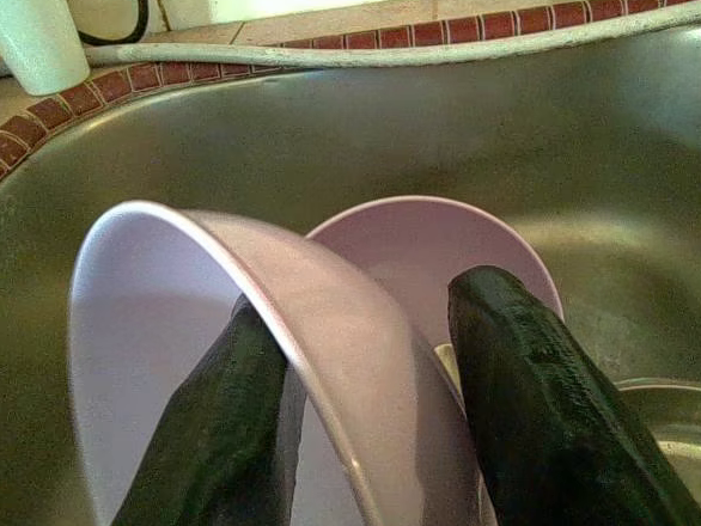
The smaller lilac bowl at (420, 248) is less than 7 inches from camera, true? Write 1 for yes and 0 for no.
0
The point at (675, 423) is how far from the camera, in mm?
230 millimeters
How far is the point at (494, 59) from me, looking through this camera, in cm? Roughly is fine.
26 centimeters
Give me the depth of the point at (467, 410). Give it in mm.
82 millimeters
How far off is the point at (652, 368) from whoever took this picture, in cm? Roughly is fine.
27 centimeters
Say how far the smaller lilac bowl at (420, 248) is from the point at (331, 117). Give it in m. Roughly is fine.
0.10 meters
